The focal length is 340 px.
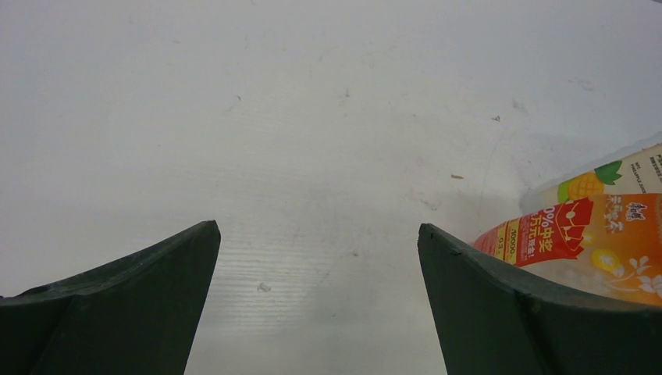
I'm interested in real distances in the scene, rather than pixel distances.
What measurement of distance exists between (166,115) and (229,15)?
0.399 ft

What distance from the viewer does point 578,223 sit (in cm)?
17.3

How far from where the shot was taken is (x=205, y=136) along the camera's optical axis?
0.263 m

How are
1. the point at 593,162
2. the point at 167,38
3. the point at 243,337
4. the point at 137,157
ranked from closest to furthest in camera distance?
the point at 243,337
the point at 137,157
the point at 167,38
the point at 593,162

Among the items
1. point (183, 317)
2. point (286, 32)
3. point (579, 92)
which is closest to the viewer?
point (183, 317)

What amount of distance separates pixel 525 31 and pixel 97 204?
492 millimetres

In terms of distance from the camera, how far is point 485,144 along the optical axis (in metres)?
0.331

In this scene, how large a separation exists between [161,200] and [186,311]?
0.143 m

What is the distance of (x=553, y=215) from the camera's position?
0.618 feet

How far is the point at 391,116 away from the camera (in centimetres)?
31.5

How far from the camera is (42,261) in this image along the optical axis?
0.676ft

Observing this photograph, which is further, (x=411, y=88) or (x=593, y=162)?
(x=593, y=162)

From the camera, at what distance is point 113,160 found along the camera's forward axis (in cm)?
23.8

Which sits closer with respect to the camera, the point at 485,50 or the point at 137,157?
the point at 137,157

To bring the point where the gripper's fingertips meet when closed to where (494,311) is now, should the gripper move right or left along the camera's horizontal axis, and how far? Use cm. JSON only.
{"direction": "right", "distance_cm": 4.5}

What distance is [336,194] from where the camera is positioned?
0.272 meters

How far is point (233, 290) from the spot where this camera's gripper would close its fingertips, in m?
0.109

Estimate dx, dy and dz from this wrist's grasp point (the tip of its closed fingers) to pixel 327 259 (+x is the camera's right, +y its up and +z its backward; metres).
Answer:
(0.004, -0.033, -0.101)

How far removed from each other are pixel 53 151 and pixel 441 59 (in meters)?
0.356

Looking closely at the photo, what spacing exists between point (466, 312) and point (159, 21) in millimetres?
326

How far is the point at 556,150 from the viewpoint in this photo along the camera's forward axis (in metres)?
0.353

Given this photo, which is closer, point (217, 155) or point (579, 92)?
point (217, 155)

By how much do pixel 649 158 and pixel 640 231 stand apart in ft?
0.276

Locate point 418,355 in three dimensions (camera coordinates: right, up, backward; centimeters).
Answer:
(6.4, -11.7, -24.1)

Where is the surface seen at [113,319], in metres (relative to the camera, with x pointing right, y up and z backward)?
(-0.050, -0.029, -0.077)

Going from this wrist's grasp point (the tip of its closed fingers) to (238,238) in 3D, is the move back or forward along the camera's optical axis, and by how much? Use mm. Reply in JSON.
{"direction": "forward", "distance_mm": 91}

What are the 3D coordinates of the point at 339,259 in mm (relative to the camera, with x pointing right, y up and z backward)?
(8, -51, -253)
